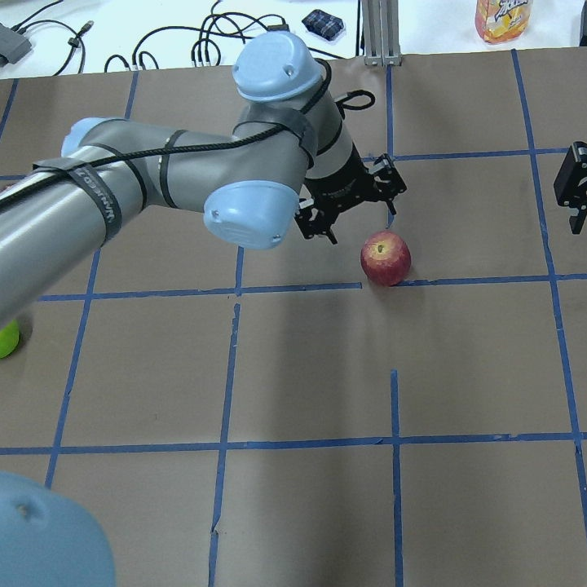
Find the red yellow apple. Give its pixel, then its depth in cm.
(386, 255), 84.0 cm
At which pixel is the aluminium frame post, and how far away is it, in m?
(381, 18), 0.974 m
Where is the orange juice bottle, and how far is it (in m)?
(496, 21), 1.145 m
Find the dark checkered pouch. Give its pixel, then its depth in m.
(327, 26), 1.210 m
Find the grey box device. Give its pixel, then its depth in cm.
(11, 45), 122.9 cm
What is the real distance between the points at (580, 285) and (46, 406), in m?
0.811
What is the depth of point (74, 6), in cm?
130.3
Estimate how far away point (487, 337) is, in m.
0.839
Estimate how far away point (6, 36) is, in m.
1.243
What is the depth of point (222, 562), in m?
0.732
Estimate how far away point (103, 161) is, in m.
0.473
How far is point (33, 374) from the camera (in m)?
0.862
